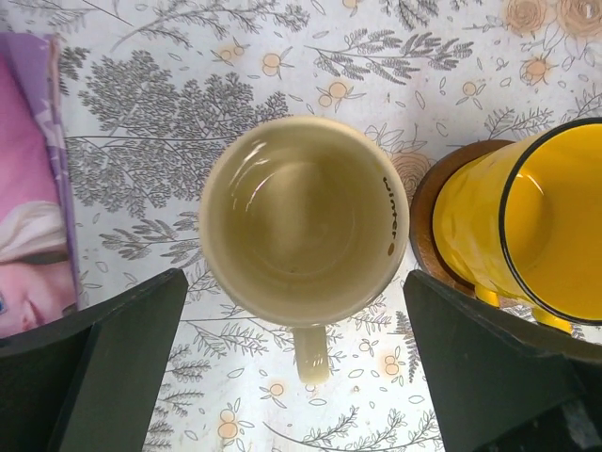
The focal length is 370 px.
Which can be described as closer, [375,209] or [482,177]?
[375,209]

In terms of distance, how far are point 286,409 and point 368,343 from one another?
0.070 m

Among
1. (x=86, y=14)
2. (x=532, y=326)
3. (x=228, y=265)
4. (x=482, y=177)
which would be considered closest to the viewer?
(x=532, y=326)

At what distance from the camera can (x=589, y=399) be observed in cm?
5.6

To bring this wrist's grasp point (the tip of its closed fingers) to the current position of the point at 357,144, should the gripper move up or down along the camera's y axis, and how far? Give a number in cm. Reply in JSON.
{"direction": "up", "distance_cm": 5.1}

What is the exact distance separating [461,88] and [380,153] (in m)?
0.148

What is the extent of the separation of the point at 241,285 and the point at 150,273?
0.123m

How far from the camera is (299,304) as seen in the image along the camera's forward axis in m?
0.147

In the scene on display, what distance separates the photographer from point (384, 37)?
24.1 cm

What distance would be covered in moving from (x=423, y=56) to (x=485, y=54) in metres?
0.043

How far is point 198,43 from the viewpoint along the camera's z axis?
237 millimetres

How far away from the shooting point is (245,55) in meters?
0.238

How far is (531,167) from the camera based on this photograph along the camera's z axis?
8.60 inches

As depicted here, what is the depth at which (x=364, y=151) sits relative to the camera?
0.456 ft

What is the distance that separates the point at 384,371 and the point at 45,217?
0.763 ft

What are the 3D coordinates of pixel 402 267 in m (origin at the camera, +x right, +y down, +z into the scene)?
(0.066, 0.025, 0.244)

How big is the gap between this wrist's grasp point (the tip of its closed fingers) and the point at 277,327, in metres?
0.103

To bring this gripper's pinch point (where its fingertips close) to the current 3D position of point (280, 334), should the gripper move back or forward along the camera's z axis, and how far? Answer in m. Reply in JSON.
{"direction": "forward", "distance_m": 0.092}

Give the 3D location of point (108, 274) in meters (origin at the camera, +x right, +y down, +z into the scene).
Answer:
(-0.127, 0.028, 0.236)

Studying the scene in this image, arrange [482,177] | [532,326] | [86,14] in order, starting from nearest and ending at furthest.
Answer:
[532,326] → [482,177] → [86,14]

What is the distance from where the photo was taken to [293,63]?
23.9 centimetres

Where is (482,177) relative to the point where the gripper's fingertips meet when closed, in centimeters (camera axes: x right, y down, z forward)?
(9.2, -4.5, 3.0)

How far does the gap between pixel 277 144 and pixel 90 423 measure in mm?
110

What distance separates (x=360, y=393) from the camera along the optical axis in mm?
244

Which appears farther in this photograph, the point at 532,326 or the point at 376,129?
the point at 376,129

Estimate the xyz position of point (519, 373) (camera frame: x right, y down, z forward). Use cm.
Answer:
(4.4, 2.9, 7.4)

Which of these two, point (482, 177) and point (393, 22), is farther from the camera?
point (393, 22)
